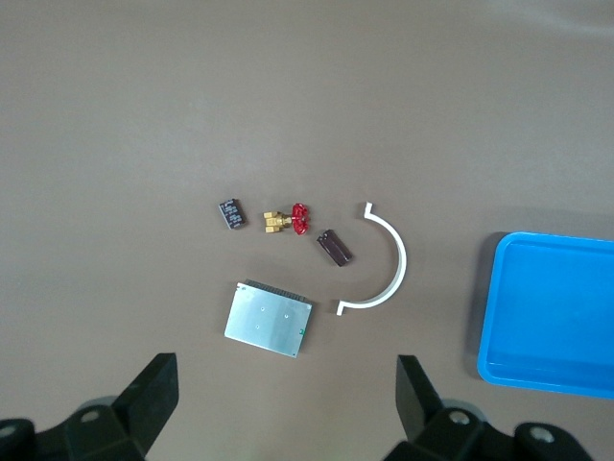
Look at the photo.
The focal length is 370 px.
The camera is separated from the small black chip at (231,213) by 63.0 cm.
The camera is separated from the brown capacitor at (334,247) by 62.2 cm.
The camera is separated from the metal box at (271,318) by 62.8 cm.
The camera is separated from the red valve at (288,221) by 62.6 cm.
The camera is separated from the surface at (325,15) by 60.7 cm.
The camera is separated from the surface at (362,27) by 60.6 cm.
